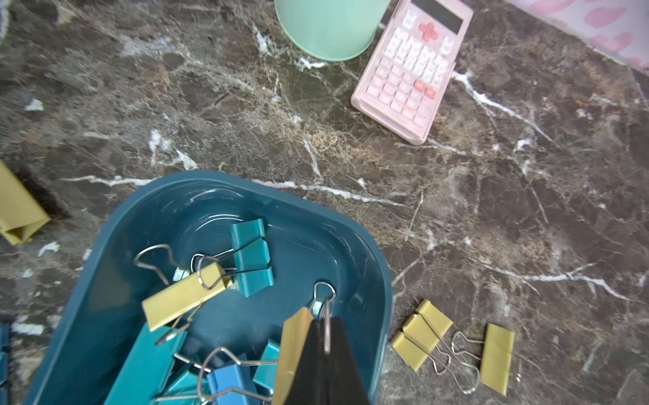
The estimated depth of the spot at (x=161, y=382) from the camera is 5.8 inches.
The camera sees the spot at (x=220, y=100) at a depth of 7.8 inches.
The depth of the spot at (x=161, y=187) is 4.8 inches.
